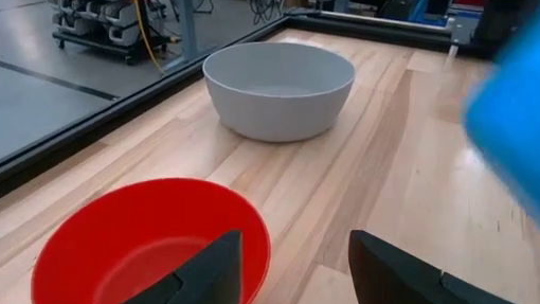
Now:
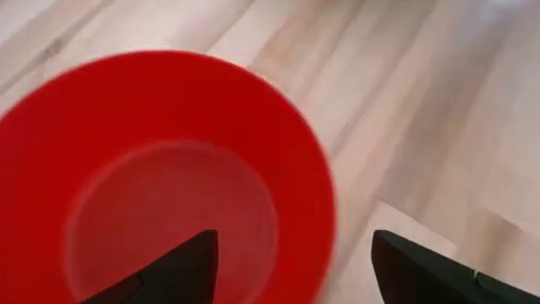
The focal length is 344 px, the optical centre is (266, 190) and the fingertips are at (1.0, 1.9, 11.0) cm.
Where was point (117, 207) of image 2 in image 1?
[133, 277]
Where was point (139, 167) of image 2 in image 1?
[149, 252]
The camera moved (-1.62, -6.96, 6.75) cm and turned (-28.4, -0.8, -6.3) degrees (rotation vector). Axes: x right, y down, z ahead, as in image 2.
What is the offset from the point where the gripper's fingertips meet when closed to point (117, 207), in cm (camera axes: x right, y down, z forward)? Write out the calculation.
In image 1: (133, 277)
Lens distortion: small
Corrected for the turn = (133, 277) rotated by (28.4, 0.8, 6.3) degrees = (138, 88)
Shift in y = 88 - 207 = -119 px
Pixels from centre = 88 - 190 = -102 px
Depth = (focal length × move down - pixels from centre × move ahead) / shift = (344 × (-6.96) - (-102) × 6.75) / (-119) = (-2394.24 - (-688.5)) / (-119) = -1705.74 / (-119) = 14.3 cm
Right of the camera = (x - centre x) × depth / focal length = (117 - 266) × 14.3 / 344 = -6.2 cm
Down from the camera = (y - centre y) × depth / focal length = (207 - 190) × 14.3 / 344 = 0.7 cm
From the fingertips = (right, down, depth) - fingertips = (-6.2, 0.7, 14.3) - (1.0, 1.9, 11.0) = (-7.2, -1.2, 3.3) cm
Between the fingers? no
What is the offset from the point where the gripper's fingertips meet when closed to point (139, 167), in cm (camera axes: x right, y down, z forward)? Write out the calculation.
In image 1: (149, 252)
Lens distortion: small
Corrected for the turn = (149, 252) rotated by (28.4, 0.8, 6.3) degrees = (153, 63)
Shift in y = 63 - 167 = -104 px
Pixels from centre = 63 - 190 = -127 px
Depth = (focal length × move down - pixels from centre × move ahead) / shift = (344 × (-6.96) - (-127) × 6.75) / (-104) = (-2394.24 - (-857.25)) / (-104) = -1536.99 / (-104) = 14.8 cm
Right of the camera = (x - centre x) × depth / focal length = (139 - 266) × 14.8 / 344 = -5.5 cm
Down from the camera = (y - centre y) × depth / focal length = (167 - 190) × 14.8 / 344 = -1.0 cm
From the fingertips = (right, down, depth) - fingertips = (-5.5, -1.0, 14.8) - (1.0, 1.9, 11.0) = (-6.5, -2.9, 3.8) cm
Between the fingers? no
